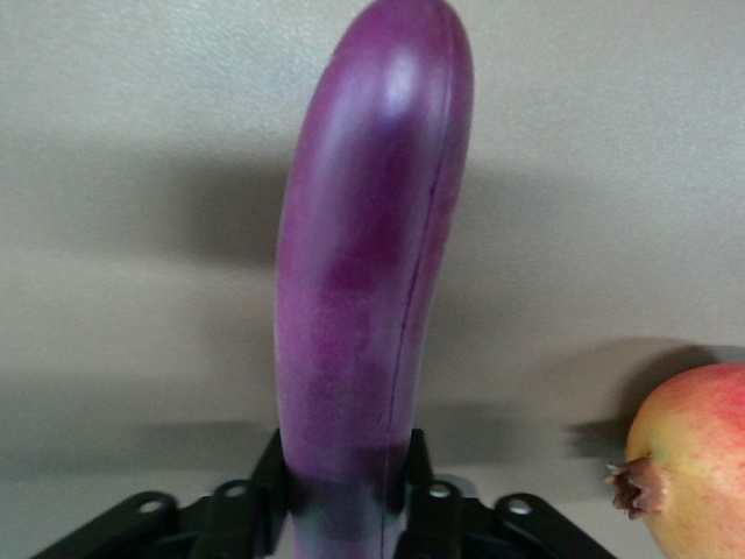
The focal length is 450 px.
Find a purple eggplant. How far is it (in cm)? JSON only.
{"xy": [374, 185], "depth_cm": 9.0}
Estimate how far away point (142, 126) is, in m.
0.12
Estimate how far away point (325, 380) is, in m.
0.11
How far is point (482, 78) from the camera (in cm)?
12.9
